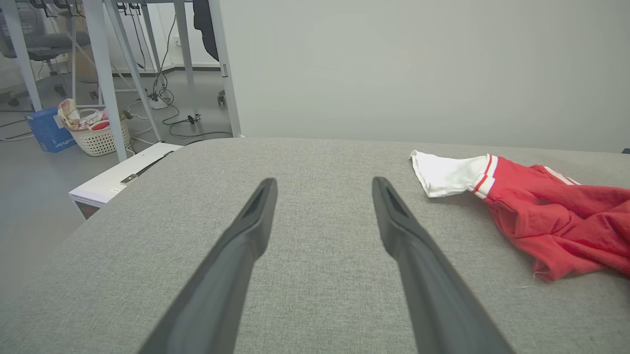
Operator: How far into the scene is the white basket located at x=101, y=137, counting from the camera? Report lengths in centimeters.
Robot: 109.9 centimeters
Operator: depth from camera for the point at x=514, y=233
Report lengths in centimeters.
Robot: 23.0 centimeters
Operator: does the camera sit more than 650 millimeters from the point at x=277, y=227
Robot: no
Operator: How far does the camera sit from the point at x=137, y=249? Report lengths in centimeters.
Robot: 24.7 centimeters
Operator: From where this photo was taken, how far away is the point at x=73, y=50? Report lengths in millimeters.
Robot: 1658 millimeters
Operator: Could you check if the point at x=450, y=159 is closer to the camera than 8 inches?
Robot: no
